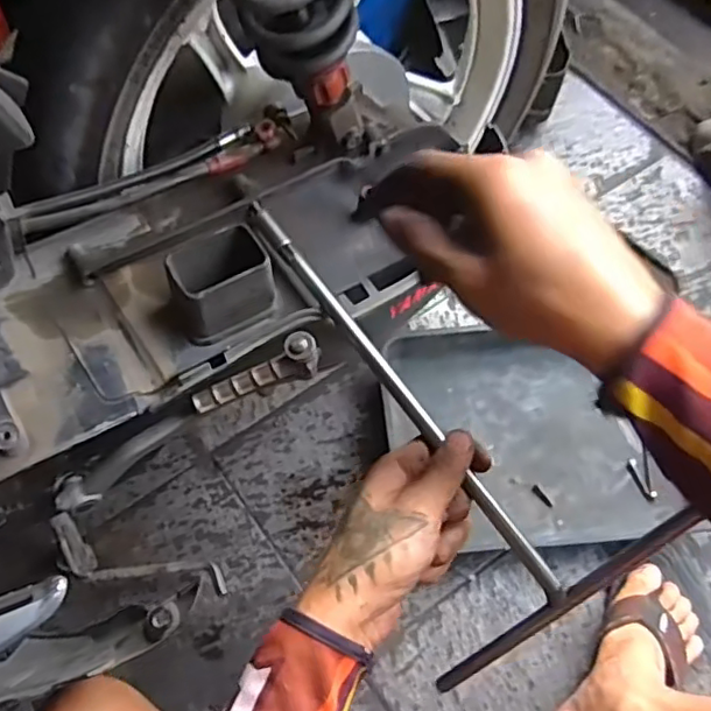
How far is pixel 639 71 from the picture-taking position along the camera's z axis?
1.12 meters

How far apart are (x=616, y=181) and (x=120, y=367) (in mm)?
805

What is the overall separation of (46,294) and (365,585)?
0.879 ft

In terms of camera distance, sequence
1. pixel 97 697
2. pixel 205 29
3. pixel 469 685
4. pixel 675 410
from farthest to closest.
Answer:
pixel 469 685
pixel 205 29
pixel 97 697
pixel 675 410

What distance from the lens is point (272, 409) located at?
2.653 ft

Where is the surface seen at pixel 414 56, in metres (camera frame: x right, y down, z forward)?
(0.086, -0.439, 1.076)

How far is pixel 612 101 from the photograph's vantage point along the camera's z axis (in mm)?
1067

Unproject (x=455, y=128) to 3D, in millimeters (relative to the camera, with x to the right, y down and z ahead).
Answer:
(96, -216, 693)

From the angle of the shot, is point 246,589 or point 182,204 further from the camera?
point 246,589

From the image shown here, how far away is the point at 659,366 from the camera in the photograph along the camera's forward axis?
27.0 centimetres

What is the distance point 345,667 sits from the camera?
0.30 metres

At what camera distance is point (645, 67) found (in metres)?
1.12

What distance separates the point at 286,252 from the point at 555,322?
199 millimetres

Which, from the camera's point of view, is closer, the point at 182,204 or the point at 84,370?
the point at 84,370

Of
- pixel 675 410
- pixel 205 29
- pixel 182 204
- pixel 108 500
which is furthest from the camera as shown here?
pixel 108 500

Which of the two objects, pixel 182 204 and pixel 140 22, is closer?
pixel 140 22

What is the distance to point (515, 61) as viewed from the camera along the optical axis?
0.63m

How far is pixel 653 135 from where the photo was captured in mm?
1028

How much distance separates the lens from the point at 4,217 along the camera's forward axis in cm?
39.7

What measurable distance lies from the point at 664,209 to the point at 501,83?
1.373 feet

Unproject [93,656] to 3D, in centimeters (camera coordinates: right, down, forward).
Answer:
(-14.1, 16.3, 33.3)

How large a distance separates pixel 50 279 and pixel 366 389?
457 mm

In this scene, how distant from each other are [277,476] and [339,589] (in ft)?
1.52
